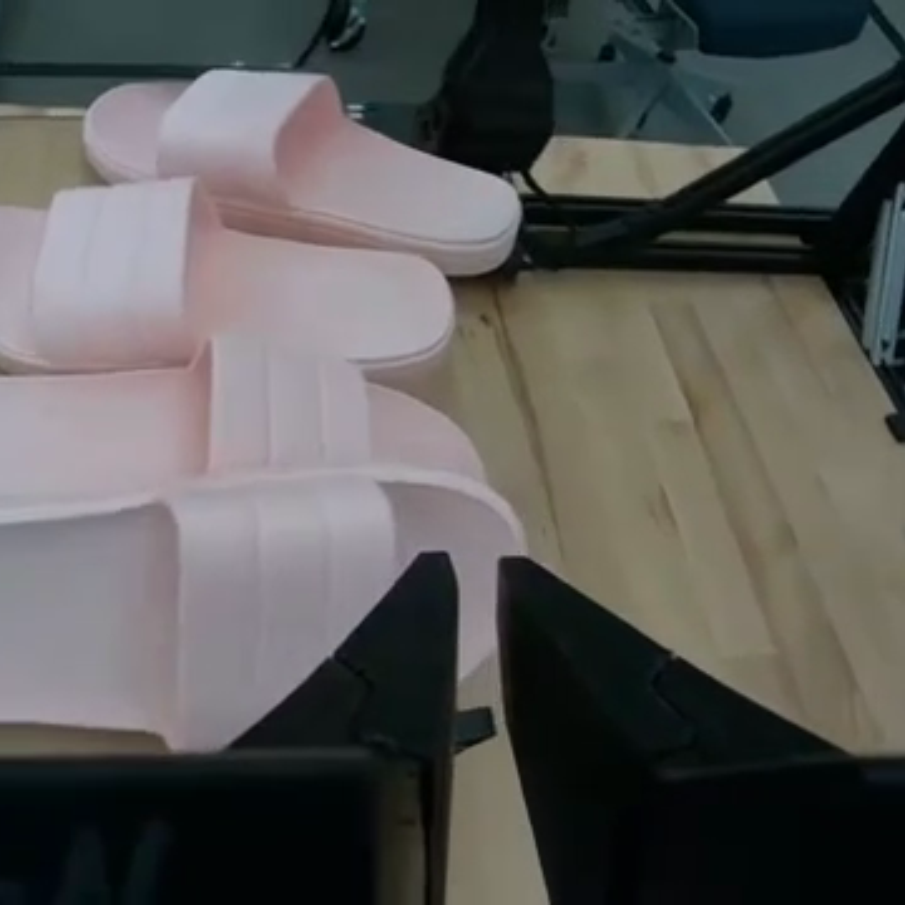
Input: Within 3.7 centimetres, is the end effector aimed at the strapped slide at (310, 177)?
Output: No.
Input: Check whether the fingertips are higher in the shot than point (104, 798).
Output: Yes.
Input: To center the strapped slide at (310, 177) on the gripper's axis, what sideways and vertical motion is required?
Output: 6.4 centimetres to the left and 4.9 centimetres up.
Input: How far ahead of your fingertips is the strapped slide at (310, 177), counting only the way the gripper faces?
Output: ~38.8 centimetres.
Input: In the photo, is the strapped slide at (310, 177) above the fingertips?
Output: Yes.
